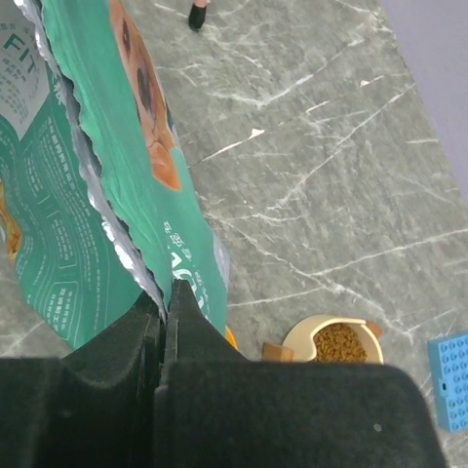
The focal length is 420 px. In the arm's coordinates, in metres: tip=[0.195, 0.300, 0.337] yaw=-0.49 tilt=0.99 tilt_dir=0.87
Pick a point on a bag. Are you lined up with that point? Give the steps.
Bag: at (87, 166)
Where the gripper would land, going straight down: (92, 274)
Gap right in the image ≈ -0.030 m
Gap up in the image ≈ 0.039 m
Image right, in the arm's axes = (cos(yaw), sin(yaw)) = (cos(-0.49), sin(-0.49)) = (0.882, -0.471)
Image up, in the arm's axes = (-sin(yaw), cos(yaw)) = (0.471, 0.882)
Move = gap right × image right + gap up × image up = -0.030 × (0.882, -0.471) + 0.039 × (0.471, 0.882) = (-0.008, 0.049) m
Goal = tip + move = (0.195, 0.300) + (-0.008, 0.049) = (0.187, 0.349) m
Length of the move = √((-0.008)² + 0.049²) = 0.050 m
Lined up (within 0.02 m)? 0.050 ≥ 0.02, so no
